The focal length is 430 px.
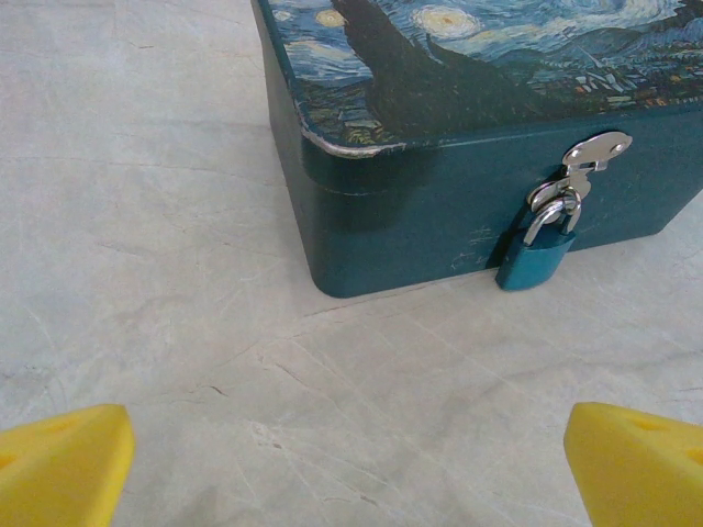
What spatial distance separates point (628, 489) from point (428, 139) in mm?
86

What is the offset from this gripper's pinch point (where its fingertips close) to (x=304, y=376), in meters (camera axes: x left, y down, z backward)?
(0.015, 0.003, -0.057)

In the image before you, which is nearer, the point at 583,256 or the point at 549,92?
the point at 549,92

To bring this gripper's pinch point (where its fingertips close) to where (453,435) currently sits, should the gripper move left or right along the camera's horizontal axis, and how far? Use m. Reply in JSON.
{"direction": "right", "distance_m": 0.035}

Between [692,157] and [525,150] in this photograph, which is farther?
[692,157]

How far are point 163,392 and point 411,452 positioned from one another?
8.4 centimetres

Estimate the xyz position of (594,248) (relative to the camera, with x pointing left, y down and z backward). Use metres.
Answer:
(-0.111, -0.007, -0.191)

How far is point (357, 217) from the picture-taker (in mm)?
129

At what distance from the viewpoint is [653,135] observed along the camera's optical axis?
13.3 centimetres

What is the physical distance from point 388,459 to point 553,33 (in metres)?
0.15

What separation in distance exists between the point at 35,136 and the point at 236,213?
4.61 inches

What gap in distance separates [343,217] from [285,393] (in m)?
0.06

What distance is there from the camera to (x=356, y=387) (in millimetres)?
148

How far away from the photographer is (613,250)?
0.19 m

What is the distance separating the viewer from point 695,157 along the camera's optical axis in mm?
150

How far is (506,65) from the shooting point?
13.5 centimetres

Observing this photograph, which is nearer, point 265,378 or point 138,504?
point 138,504

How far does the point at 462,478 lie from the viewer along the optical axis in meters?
0.13

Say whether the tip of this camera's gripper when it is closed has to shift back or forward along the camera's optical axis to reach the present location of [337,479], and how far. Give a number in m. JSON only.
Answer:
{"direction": "forward", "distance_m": 0.038}

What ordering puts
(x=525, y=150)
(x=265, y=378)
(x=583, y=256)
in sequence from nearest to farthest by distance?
(x=525, y=150) → (x=265, y=378) → (x=583, y=256)

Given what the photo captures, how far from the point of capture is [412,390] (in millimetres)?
149

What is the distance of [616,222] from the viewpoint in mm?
176

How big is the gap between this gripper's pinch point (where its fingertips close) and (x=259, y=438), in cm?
5.6

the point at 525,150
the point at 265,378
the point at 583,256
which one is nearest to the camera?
the point at 525,150

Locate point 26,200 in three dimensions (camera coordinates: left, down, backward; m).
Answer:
(0.141, -0.029, -0.189)

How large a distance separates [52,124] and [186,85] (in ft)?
0.24

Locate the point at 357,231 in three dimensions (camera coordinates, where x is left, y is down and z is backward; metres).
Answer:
(-0.004, -0.011, -0.134)
